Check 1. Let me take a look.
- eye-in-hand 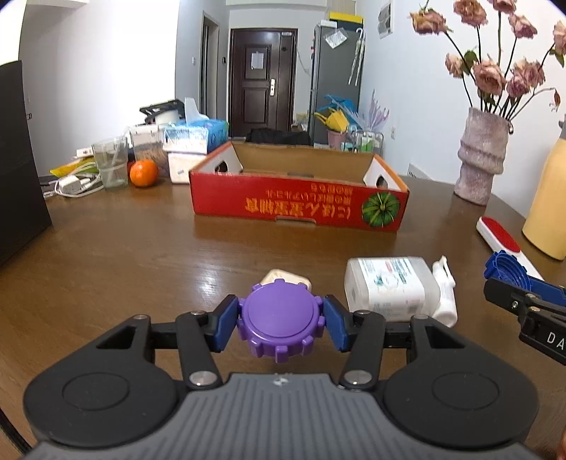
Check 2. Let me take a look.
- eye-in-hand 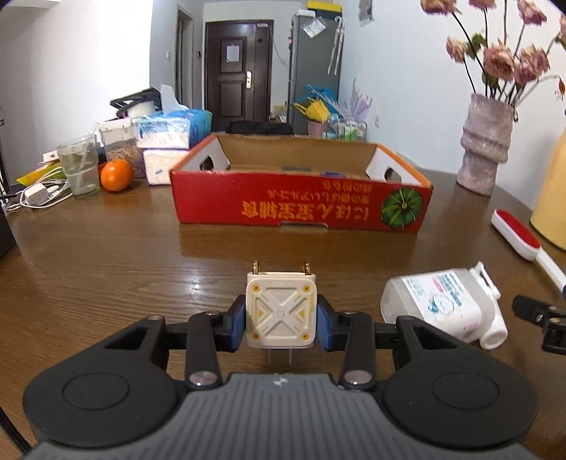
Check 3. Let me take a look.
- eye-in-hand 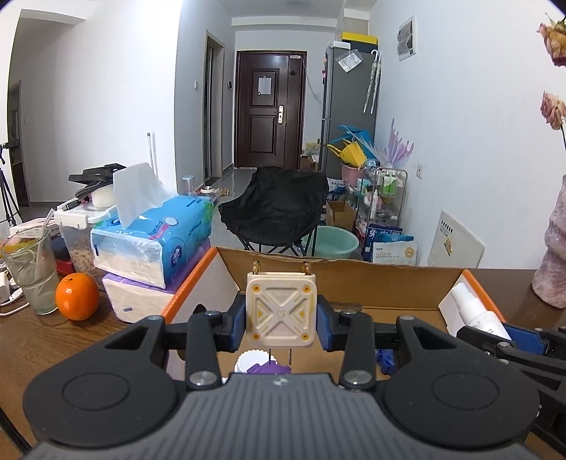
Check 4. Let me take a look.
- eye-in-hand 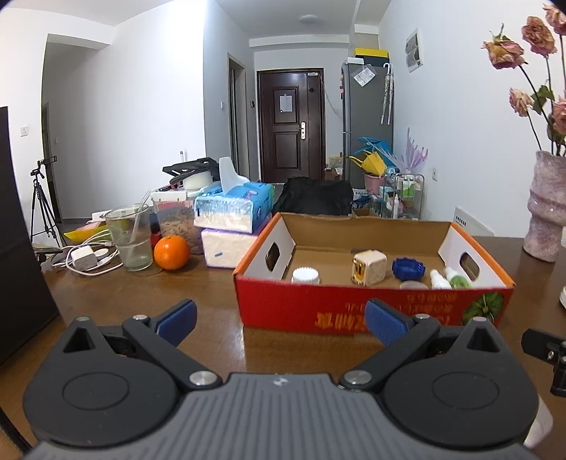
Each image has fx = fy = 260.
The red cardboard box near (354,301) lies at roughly 255 millimeters from the camera.
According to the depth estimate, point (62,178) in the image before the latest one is 2467 millimeters from the camera.
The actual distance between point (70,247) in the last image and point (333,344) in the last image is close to 632 millimeters.
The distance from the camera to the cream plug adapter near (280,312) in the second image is 124 millimeters.
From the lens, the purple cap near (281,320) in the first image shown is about 132 millimeters away.
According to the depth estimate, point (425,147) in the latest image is 1766 millimeters from the camera.
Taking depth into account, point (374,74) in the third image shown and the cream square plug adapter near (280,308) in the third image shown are 2923 millimeters apart.
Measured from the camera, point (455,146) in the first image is 1002 millimeters away.
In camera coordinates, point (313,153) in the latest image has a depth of 4524 millimeters.
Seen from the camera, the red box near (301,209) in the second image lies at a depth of 314 millimeters.
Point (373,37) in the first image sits 2004 millimeters from the camera.
